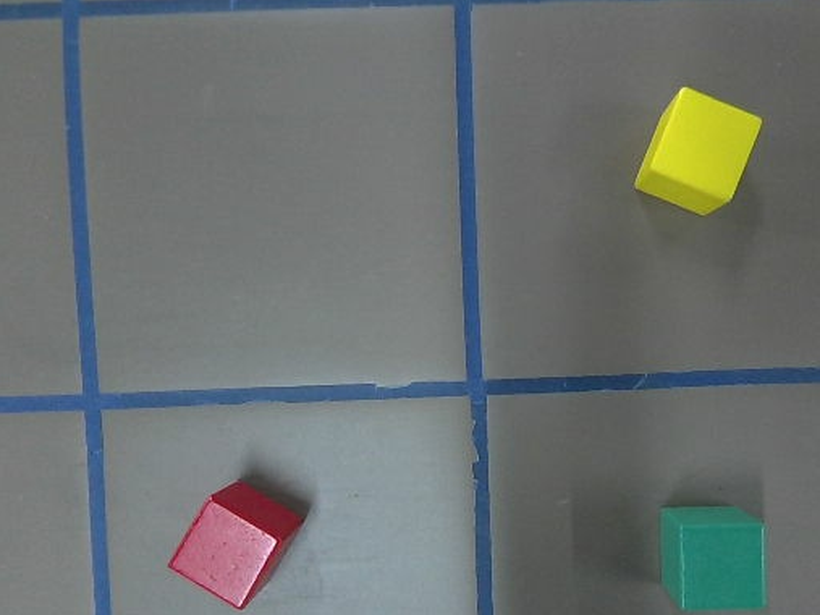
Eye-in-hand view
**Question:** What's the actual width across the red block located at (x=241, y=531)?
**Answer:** 5.1cm

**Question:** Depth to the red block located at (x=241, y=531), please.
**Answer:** 42.5cm

